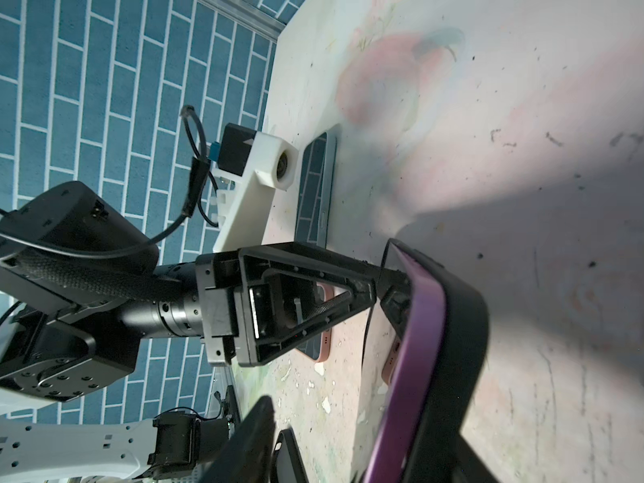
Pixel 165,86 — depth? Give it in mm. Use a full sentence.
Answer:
Pixel 165,86 sits 620 millimeters from the camera.
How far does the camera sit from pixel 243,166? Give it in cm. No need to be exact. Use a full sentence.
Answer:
The distance between the lens and pixel 243,166 is 18 centimeters.
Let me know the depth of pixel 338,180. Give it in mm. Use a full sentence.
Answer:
From the lens, pixel 338,180 is about 296 millimeters away.
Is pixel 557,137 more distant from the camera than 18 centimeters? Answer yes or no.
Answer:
no
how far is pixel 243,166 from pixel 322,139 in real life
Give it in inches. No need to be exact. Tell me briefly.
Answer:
Straight-line distance, pixel 322,139 to pixel 243,166: 6 inches.
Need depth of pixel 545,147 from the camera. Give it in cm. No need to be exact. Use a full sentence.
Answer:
The distance from the camera to pixel 545,147 is 12 centimeters.
